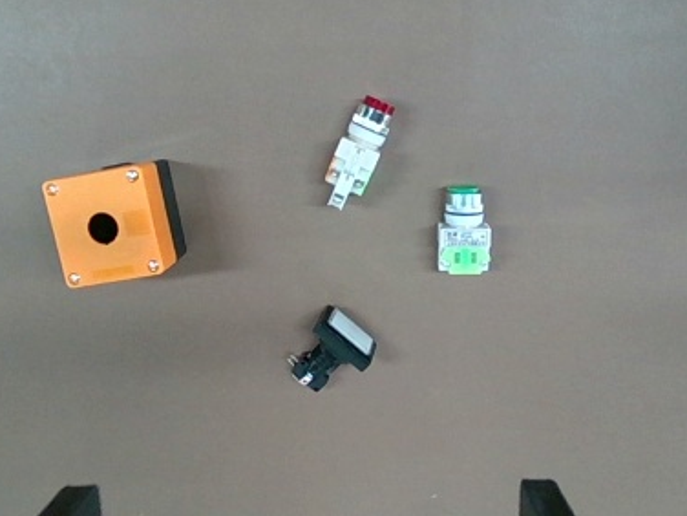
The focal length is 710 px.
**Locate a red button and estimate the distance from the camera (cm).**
(359, 147), 49.9 centimetres

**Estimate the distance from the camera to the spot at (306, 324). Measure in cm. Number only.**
56.4

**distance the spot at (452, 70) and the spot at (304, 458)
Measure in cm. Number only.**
33.1

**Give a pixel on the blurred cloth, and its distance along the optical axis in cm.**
not in view

